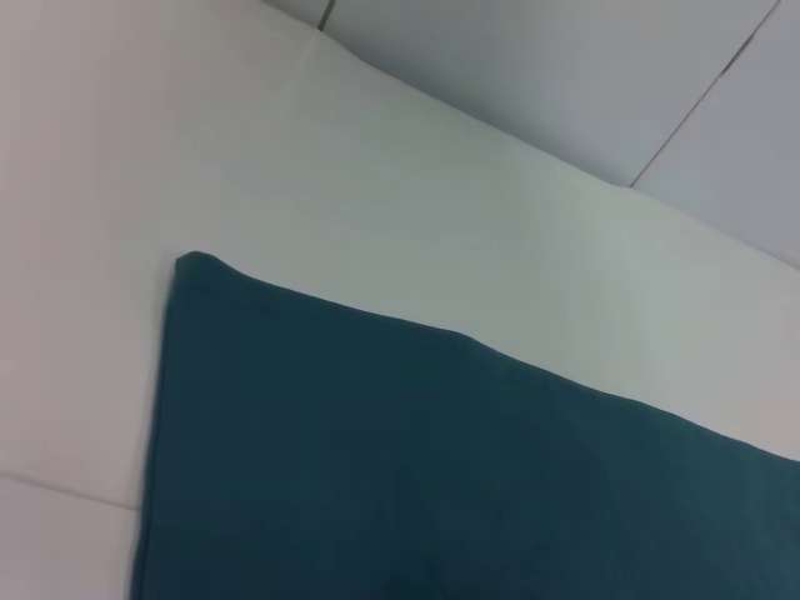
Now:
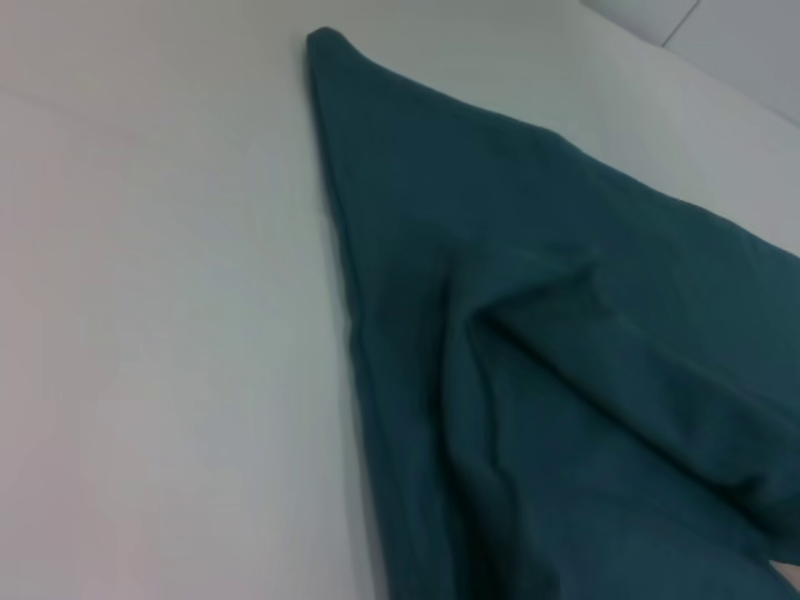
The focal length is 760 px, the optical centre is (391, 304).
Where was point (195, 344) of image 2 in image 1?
out of view
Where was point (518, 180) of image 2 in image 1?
[407, 407]
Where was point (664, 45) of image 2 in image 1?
[633, 184]
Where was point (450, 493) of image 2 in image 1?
out of view
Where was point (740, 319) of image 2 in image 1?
[667, 556]
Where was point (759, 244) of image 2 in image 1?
[710, 437]
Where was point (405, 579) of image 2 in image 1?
out of view
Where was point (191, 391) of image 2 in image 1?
out of view
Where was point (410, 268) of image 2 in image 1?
[225, 574]
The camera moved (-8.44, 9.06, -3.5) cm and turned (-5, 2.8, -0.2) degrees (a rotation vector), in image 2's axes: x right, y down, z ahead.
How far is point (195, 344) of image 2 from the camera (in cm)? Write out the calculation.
In image 1: out of view, so can't triangulate
Estimated depth ≈ 24.1 cm
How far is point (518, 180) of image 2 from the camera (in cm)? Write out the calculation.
In image 1: (407, 407)
Lens distortion: small
Without the rotation = (407, 407) rotated by (5, -2.8, 0.2) degrees = (370, 340)
Disparity in y = 340 − 180 = 160 px
Pixels from centre = 340 − 304 = 36 px
Depth = (focal length × move down − pixels from centre × move ahead) / disparity = (760 × 9.06 − 36 × (-3.5)) / 160 = (6885.6 − (-126)) / 160 = 7011.6 / 160 = 43.8 cm
